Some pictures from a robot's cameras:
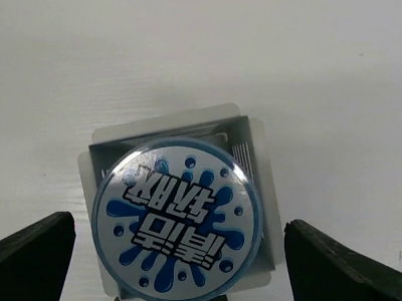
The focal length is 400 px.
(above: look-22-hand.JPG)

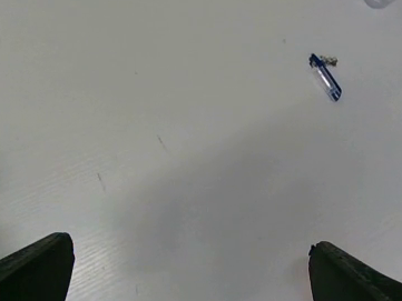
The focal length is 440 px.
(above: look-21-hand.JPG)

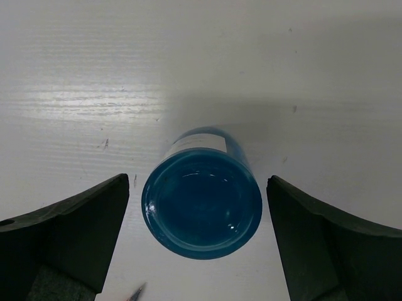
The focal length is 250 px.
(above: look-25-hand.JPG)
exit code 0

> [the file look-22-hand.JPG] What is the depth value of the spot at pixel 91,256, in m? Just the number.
0.281
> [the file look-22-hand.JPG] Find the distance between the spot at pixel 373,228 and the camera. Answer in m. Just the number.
0.288
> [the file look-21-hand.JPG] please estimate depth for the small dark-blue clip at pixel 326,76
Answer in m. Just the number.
0.427
